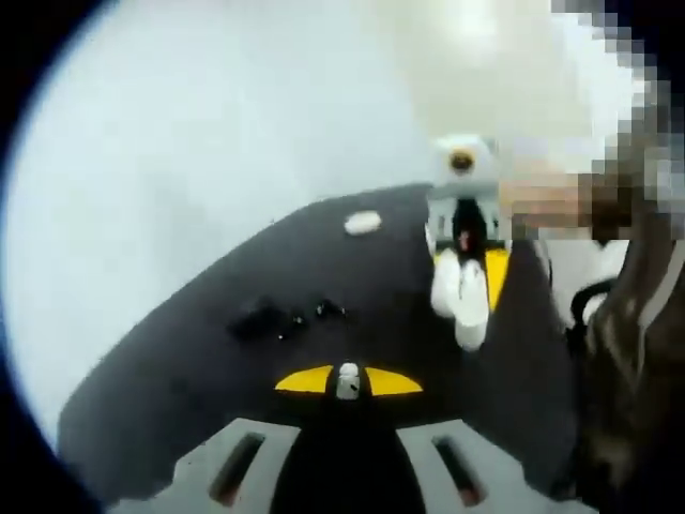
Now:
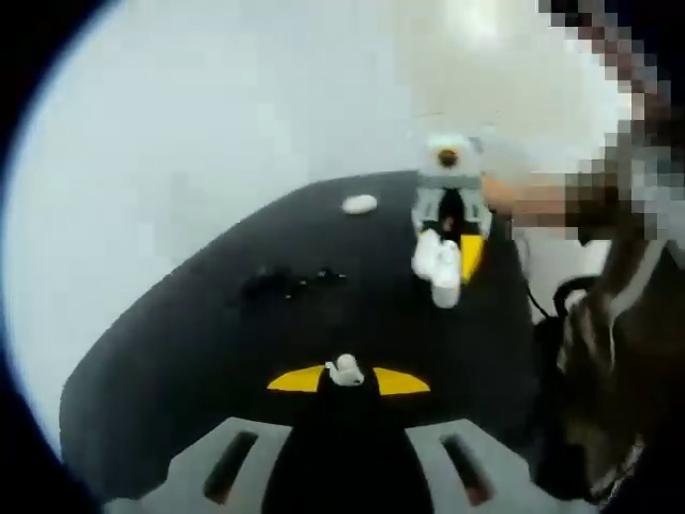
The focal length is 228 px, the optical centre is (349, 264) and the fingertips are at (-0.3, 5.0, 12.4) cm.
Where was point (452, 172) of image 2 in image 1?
[466, 178]
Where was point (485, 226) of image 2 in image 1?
[505, 237]
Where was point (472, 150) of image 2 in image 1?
[487, 151]
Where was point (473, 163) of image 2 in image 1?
[488, 166]
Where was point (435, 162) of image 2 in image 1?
[447, 167]
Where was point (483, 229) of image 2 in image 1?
[503, 241]
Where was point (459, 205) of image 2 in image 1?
[476, 215]
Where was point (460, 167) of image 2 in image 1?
[475, 172]
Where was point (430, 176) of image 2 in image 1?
[443, 183]
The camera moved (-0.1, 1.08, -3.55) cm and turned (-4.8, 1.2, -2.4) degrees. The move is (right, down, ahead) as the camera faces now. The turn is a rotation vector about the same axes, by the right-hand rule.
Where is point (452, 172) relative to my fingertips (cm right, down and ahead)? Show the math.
Same point in image 1: (466, 178)
Lens distortion: too large to triangulate
Depth by eye ≈ 24.2 cm
Right of the camera ≈ 12.6 cm
Down from the camera ≈ -11.2 cm
From the fingertips = (right, down, depth) - fingertips = (12.6, -11.2, 24.2) - (-0.3, 5.0, 12.4) = (12.9, -16.2, 11.8) cm
Would the fingertips close on that exact spot? no
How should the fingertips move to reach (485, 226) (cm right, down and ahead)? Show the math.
Same point in image 1: (505, 237)
Lens distortion: too large to triangulate
Depth by eye ≈ 21.5 cm
Right of the camera ≈ 14.9 cm
Down from the camera ≈ -4.2 cm
From the fingertips = (right, down, depth) - fingertips = (14.9, -4.2, 21.5) - (-0.3, 5.0, 12.4) = (15.2, -9.2, 9.1) cm
Would the fingertips close on that exact spot? no
